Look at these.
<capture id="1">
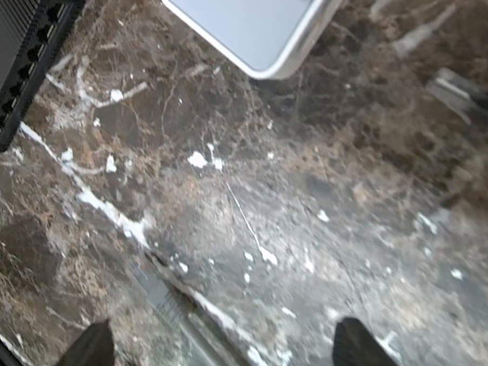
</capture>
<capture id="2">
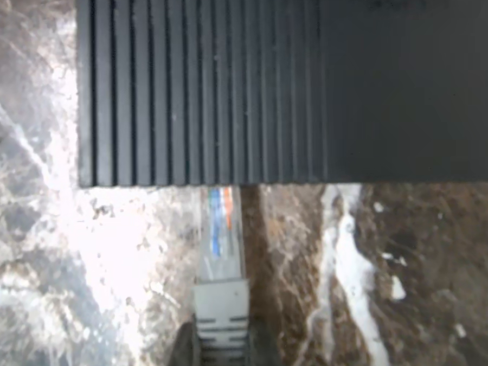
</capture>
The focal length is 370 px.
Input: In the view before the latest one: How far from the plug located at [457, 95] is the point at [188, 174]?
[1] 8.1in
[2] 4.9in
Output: 2
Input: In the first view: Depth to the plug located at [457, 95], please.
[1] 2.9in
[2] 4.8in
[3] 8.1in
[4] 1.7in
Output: 2
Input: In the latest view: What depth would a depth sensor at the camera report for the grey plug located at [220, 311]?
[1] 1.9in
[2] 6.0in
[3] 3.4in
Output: 3
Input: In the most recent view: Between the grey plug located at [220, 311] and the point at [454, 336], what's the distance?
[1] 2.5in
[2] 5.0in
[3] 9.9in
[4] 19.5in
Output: 1
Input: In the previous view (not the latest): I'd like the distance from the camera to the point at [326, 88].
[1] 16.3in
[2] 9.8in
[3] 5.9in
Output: 3
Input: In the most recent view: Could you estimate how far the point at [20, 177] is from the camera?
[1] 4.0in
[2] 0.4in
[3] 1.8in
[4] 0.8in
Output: 1
